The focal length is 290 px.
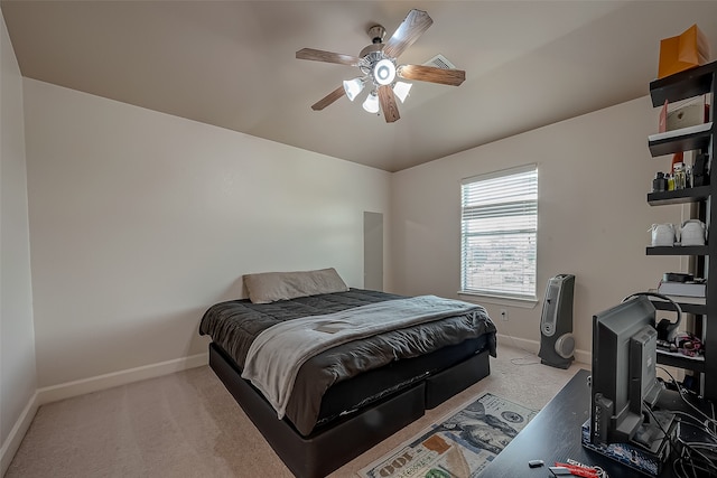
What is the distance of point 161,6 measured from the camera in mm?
2021

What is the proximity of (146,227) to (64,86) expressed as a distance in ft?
4.30

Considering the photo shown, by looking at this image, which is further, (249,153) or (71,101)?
(249,153)

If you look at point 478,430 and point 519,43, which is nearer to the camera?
point 478,430

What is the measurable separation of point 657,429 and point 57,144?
4.04 metres

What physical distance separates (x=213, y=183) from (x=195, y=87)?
95 centimetres

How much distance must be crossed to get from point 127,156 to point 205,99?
912 millimetres

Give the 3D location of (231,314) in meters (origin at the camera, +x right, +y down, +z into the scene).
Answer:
(-1.17, 0.69, 2.69)

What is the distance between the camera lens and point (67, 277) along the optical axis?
2488mm

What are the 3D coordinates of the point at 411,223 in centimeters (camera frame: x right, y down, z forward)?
(87, -26, 476)

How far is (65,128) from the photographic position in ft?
8.20

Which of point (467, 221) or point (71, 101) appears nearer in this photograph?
point (71, 101)

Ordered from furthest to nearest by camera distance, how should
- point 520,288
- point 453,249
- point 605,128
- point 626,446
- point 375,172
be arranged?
1. point 375,172
2. point 453,249
3. point 520,288
4. point 605,128
5. point 626,446

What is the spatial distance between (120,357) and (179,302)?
0.64m

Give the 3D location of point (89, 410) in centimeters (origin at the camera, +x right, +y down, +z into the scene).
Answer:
(-208, 133, 226)

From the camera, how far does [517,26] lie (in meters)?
2.23

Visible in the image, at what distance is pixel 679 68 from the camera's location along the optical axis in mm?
1376

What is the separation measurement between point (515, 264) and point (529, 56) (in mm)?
2193

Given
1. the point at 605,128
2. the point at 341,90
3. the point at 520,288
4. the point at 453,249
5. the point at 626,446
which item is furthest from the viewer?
the point at 453,249

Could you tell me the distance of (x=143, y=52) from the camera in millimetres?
2324

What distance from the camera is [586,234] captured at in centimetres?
301

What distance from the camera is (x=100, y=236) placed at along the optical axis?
2631 millimetres

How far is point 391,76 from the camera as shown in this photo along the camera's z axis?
202 cm
